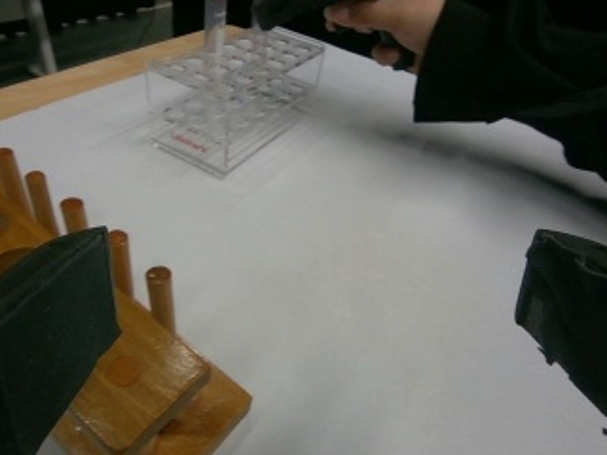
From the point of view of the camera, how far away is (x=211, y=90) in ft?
0.954

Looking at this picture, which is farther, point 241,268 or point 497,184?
point 497,184

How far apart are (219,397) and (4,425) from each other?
0.141m

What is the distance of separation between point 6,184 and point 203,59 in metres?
0.189

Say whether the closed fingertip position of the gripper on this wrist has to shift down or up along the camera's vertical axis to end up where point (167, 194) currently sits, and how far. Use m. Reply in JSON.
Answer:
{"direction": "up", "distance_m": 0.033}

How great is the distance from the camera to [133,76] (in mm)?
446

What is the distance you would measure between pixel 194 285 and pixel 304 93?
242 millimetres

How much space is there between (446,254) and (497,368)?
9.1cm

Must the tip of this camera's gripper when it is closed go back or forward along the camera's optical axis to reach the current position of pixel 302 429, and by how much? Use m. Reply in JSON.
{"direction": "forward", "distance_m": 0.085}

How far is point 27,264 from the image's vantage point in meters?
0.068

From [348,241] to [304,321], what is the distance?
8.0 cm

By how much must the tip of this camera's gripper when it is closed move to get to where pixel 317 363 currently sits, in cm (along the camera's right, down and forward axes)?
(0.5, 6.7, 11.3)

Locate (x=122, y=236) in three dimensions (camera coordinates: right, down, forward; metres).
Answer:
(-0.079, 0.004, 0.174)

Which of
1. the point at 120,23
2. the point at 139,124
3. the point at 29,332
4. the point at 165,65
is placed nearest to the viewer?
the point at 29,332

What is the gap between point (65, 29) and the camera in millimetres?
2050

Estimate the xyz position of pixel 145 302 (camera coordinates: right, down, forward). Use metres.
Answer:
(-0.093, 0.044, 0.235)

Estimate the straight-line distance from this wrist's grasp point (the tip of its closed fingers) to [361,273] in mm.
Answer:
174

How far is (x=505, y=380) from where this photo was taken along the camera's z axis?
0.239m

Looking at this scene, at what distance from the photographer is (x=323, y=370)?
0.224 metres

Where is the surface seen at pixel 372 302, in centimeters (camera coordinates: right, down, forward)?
(4.4, 4.8, 26.5)

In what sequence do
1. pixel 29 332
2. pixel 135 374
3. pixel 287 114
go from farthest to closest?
pixel 287 114
pixel 135 374
pixel 29 332

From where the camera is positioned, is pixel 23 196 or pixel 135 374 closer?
pixel 135 374

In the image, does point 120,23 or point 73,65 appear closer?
point 73,65

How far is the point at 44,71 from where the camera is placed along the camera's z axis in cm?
158.8

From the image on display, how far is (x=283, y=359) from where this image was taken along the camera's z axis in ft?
0.740

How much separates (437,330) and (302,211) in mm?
129

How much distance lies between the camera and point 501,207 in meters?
0.367
